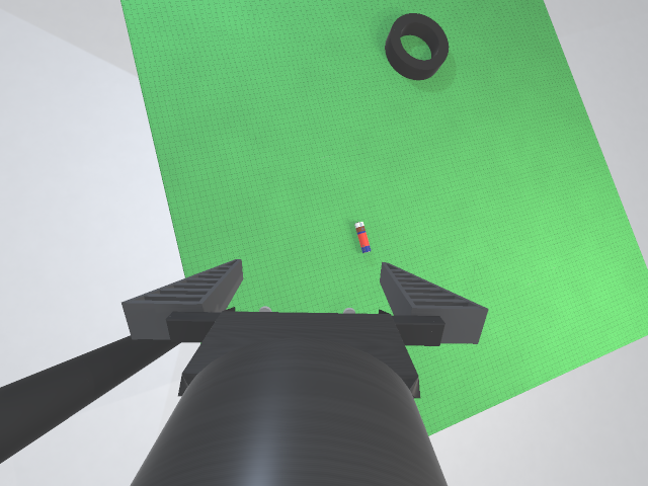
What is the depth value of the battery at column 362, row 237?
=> 15 in.
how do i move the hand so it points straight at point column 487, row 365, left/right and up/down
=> Right by 11 in and down by 10 in.
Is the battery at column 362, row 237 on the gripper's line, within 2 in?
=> Nope.
